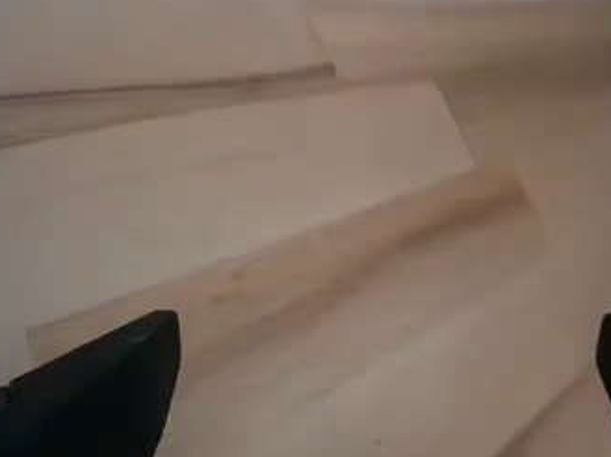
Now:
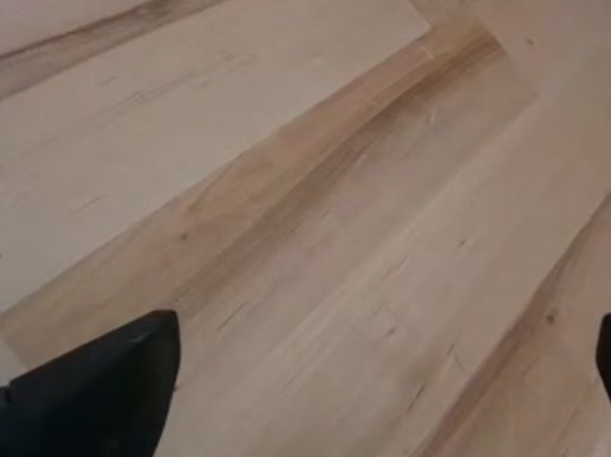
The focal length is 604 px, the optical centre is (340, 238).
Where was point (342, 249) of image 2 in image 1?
[354, 350]
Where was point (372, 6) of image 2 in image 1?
[431, 135]
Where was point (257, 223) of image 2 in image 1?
[286, 304]
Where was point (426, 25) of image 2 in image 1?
[472, 163]
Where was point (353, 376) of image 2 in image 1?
out of view
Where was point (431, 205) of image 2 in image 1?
[440, 330]
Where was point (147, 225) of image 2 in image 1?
[191, 279]
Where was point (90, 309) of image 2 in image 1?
hidden
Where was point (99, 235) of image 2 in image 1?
[147, 276]
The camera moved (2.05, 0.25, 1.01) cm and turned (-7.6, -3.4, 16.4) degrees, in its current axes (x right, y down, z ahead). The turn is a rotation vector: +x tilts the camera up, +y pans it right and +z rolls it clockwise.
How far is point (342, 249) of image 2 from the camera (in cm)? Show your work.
Same point in image 1: (354, 350)
Lens distortion: small
Corrected for the turn = (354, 350) rotated by (7.6, 3.4, -16.4) degrees = (409, 257)
Parallax in x = 409 - 342 = 67 px
Pixels from centre = 409 - 340 = 69 px
Depth = (focal length * move right - pixels from centre * move ahead) / parallax = (604 * 2.05 - 69 * 1.01) / 67 = (1238.2 - 69.69) / 67 = 1168.51 / 67 = 17.4 cm
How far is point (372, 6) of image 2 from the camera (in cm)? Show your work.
Same point in image 1: (431, 135)
Lens distortion: small
Corrected for the turn = (431, 135) rotated by (7.6, 3.4, -16.4) degrees = (425, 22)
Parallax in x = 425 - 372 = 53 px
Pixels from centre = 425 - 340 = 85 px
Depth = (focal length * move right - pixels from centre * move ahead) / parallax = (604 * 2.05 - 85 * 1.01) / 53 = (1238.2 - 85.85) / 53 = 1152.35 / 53 = 21.7 cm
